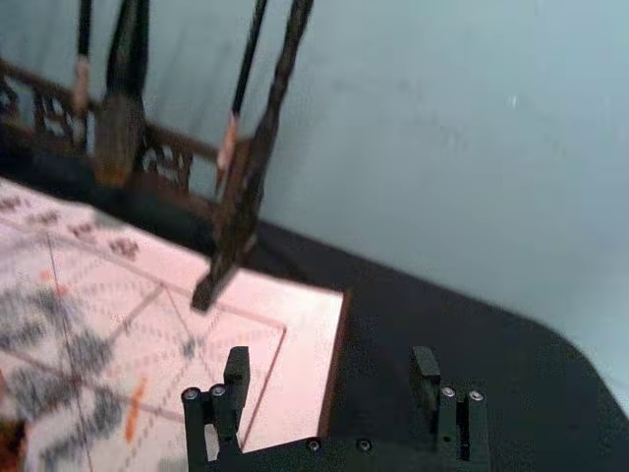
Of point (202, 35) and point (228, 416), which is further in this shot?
point (202, 35)

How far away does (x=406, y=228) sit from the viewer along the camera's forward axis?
0.416 meters

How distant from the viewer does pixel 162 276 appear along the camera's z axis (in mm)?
302

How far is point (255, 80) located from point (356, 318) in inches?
9.86

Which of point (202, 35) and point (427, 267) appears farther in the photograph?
point (427, 267)

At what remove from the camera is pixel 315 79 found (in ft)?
1.222

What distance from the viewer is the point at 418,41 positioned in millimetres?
348

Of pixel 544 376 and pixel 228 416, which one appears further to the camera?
pixel 544 376

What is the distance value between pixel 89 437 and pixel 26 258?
150 mm

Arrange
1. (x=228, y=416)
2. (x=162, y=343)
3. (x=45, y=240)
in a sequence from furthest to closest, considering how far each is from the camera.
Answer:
(x=45, y=240), (x=162, y=343), (x=228, y=416)

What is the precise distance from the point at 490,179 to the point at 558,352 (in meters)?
0.190

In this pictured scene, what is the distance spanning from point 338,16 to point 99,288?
11.97 inches

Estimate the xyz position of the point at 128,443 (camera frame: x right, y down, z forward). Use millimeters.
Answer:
(-92, 104, 192)

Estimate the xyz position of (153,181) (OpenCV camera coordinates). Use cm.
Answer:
(-12.5, -4.3, 30.5)

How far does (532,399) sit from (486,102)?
0.264 m

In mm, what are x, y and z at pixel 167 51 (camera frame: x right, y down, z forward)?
(-146, -187, 388)

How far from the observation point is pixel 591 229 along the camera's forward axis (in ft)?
1.275

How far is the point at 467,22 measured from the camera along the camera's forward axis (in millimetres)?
336

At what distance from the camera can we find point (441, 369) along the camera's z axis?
31.2 centimetres

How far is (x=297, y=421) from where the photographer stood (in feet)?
0.755

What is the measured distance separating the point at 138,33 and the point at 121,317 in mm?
185

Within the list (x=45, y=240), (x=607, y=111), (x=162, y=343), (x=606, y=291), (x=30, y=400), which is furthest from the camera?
(x=606, y=291)

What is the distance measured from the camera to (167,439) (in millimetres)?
200
